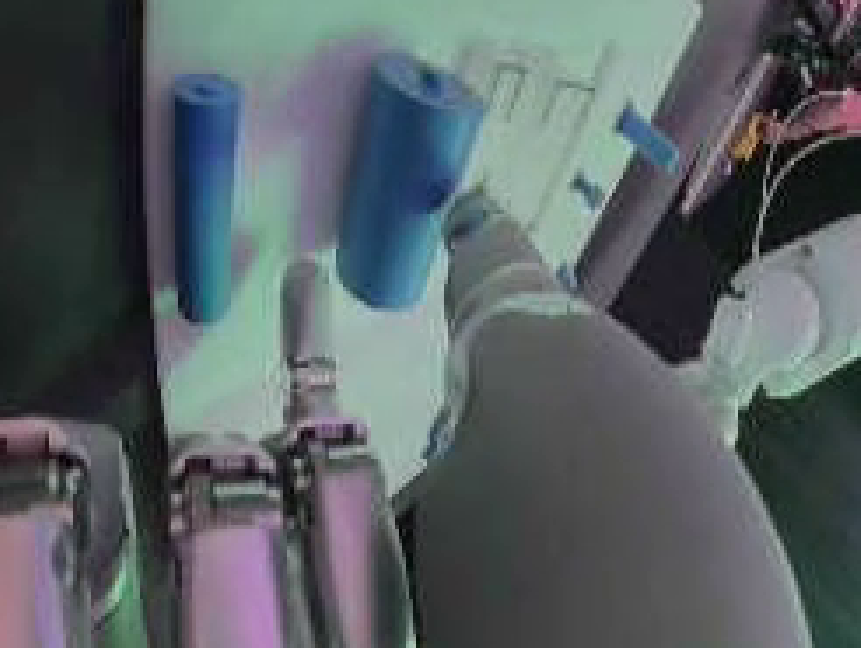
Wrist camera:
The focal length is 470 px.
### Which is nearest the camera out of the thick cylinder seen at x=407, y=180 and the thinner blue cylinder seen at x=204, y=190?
thinner blue cylinder

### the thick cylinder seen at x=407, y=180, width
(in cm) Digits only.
3.1

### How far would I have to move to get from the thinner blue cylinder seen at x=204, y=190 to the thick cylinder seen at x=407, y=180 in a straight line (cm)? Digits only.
5.4

